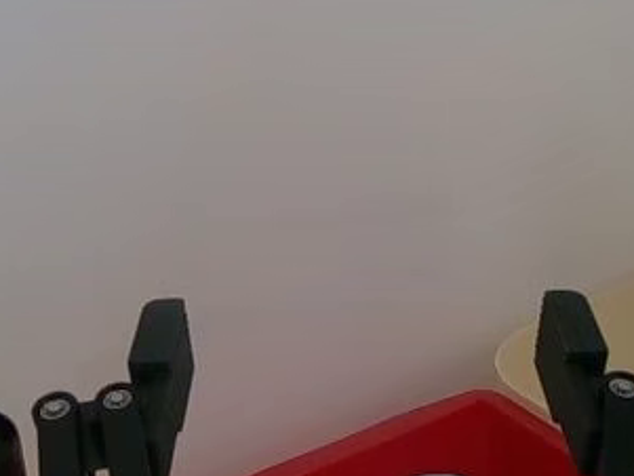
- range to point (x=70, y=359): 0.36 m
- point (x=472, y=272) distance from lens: 0.46 m
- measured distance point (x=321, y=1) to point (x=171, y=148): 0.09 m
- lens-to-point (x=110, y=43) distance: 0.33 m
